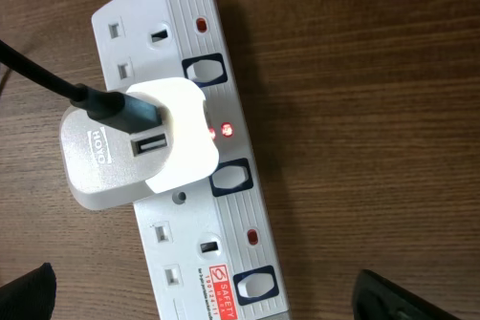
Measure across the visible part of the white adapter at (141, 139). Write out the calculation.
Physical size ~ 6.3 cm
Edge pixels: (64, 164), (205, 120)
Apparent size = sqrt((205 - 64)**2 + (164 - 120)**2) = 148 px
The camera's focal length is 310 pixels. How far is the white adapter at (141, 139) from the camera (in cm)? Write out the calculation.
Depth = focal length * physical size / apparent size = 310 * 6.3 / 148 = 13.2 cm
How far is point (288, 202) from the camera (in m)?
0.17
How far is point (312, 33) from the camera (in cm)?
16.2
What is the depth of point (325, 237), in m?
0.16
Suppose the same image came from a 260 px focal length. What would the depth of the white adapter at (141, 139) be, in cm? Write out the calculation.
Depth = focal length * physical size / apparent size = 260 * 6.3 / 148 = 11.1 cm
